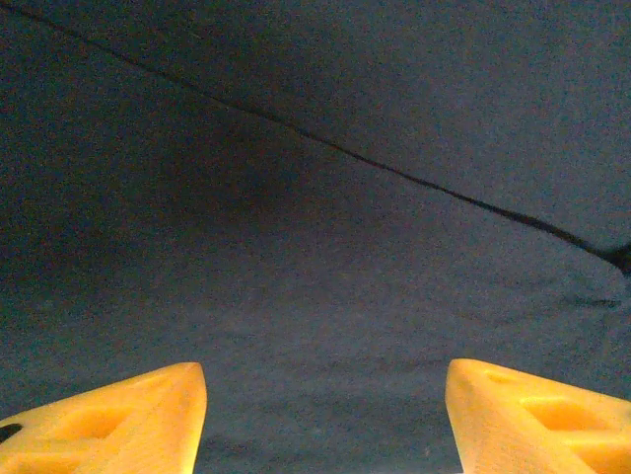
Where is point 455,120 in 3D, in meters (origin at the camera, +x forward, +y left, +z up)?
(0.170, -0.060, 0.052)

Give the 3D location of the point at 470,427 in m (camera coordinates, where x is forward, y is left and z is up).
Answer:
(0.081, -0.032, -0.040)

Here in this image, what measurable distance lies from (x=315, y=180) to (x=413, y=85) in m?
0.060

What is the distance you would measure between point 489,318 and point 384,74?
124 mm

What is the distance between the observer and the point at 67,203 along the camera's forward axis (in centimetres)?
12.3

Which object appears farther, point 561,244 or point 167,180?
point 561,244

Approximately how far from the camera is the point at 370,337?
0.167 metres

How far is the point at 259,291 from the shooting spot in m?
0.148

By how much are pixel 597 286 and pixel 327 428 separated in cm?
16.6

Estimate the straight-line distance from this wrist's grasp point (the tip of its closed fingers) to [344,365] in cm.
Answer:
7.4

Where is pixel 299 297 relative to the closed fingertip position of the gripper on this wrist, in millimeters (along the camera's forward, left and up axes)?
(60, 10, 10)

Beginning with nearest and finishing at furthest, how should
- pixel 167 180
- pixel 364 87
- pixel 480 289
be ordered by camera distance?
pixel 167 180 < pixel 364 87 < pixel 480 289

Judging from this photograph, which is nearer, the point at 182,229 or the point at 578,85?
the point at 182,229

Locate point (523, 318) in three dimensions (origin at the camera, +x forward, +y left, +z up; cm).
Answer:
(19.4, -10.4, -4.1)

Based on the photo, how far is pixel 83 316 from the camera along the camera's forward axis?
5.05 inches

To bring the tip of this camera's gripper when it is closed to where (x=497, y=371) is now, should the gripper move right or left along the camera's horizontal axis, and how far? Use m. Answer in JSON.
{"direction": "right", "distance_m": 0.037}

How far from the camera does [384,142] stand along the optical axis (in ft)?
0.522

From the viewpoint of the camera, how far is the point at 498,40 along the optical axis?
0.567ft

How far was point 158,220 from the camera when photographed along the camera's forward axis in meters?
0.133

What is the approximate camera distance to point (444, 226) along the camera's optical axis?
174 mm

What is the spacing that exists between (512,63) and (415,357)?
143 millimetres

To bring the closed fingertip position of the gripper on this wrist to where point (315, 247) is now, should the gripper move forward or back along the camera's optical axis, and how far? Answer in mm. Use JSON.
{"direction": "forward", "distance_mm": 60}

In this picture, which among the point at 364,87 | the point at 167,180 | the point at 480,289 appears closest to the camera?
the point at 167,180

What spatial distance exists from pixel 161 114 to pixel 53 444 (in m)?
0.103

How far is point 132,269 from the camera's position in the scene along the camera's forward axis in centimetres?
13.2

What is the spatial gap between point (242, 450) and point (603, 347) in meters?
0.205
